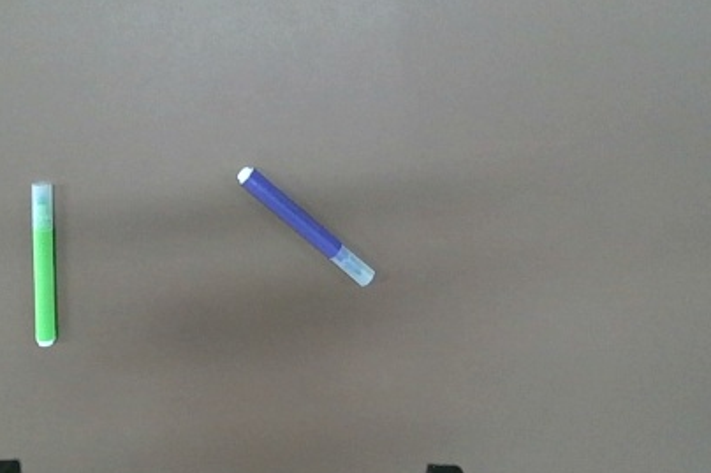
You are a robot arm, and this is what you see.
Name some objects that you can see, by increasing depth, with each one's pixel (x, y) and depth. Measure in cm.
blue marker: [252, 180]; 51.8 cm
green marker: [43, 229]; 52.9 cm

